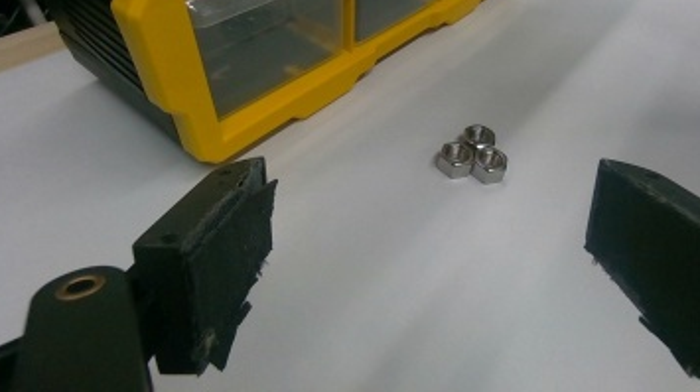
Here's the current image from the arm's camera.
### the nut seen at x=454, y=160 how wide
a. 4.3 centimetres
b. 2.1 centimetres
b

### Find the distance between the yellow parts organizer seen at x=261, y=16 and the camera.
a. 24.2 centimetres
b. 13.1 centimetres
a

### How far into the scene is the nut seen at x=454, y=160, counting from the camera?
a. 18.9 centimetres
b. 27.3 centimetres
b

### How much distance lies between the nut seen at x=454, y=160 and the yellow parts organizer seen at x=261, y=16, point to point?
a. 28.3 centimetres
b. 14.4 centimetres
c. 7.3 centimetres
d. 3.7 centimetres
b

